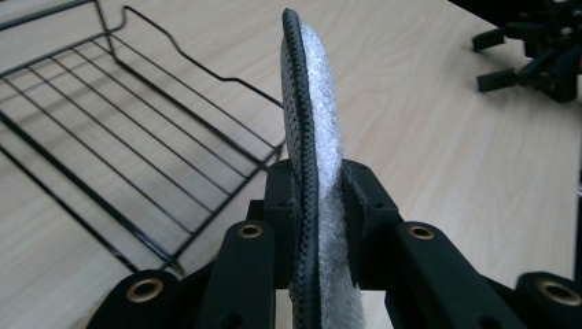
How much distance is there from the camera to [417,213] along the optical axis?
0.269 meters

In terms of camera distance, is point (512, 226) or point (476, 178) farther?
point (476, 178)

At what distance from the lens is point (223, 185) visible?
0.243 m

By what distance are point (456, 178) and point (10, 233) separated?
1.211ft

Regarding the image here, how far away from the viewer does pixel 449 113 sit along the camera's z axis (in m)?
0.357

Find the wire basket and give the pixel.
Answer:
(129,158)

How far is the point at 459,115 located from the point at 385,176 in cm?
15.3

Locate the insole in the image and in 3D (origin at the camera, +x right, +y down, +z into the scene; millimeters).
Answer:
(309, 117), at (6, -16, 98)

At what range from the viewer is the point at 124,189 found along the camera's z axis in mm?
225

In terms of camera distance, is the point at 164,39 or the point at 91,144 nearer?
the point at 91,144

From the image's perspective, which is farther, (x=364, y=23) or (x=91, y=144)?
(x=364, y=23)

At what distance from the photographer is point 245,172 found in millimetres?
255

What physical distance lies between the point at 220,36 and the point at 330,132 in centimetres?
29.1

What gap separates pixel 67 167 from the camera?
22.4 centimetres

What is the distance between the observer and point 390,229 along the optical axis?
0.076 metres

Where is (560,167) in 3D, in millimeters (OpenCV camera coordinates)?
(315, 4, 345)

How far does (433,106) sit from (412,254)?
1.119 ft

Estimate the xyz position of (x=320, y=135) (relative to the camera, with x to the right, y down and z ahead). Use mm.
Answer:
(10, -10, 103)

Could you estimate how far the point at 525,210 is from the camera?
0.297m
